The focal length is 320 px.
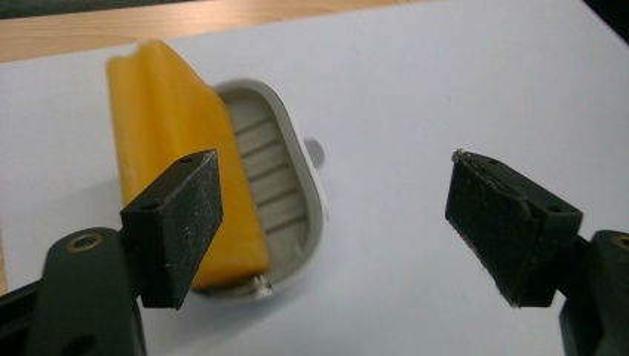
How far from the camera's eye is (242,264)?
0.521ft

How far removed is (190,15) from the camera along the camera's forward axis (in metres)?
0.292

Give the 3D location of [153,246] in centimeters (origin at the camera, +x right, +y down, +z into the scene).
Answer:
(-3.6, 1.5, 7.2)

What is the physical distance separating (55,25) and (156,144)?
20.0 centimetres

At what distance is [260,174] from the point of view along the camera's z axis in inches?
7.64

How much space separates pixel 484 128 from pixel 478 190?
0.864 ft

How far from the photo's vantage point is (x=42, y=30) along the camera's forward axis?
24.6 cm

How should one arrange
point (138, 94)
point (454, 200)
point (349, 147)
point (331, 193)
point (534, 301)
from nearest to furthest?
1. point (534, 301)
2. point (454, 200)
3. point (138, 94)
4. point (331, 193)
5. point (349, 147)

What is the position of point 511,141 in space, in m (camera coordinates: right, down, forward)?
(0.196, -0.037, 0.319)

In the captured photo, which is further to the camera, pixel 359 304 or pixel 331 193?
pixel 331 193

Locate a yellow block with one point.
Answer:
(174, 156)

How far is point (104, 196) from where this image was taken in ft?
0.663

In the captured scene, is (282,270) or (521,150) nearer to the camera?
(282,270)

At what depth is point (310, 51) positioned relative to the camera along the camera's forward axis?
30.1 cm

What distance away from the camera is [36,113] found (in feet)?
0.699

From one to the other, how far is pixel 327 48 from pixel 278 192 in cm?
18.1

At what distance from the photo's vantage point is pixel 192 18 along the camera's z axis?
0.954 ft

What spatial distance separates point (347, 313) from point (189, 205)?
0.514ft

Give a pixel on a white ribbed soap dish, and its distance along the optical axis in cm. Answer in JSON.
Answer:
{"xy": [287, 184], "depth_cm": 19.2}
